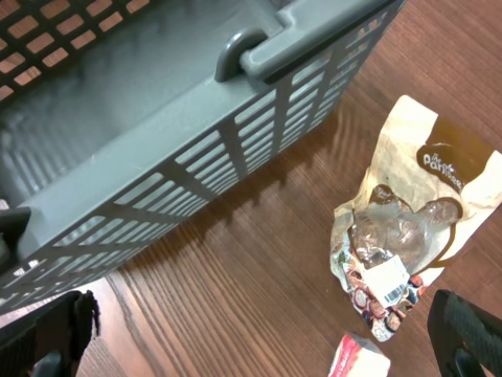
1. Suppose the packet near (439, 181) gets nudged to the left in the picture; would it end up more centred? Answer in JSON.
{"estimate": "yes"}
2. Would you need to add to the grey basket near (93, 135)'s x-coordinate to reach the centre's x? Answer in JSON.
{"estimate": "yes"}
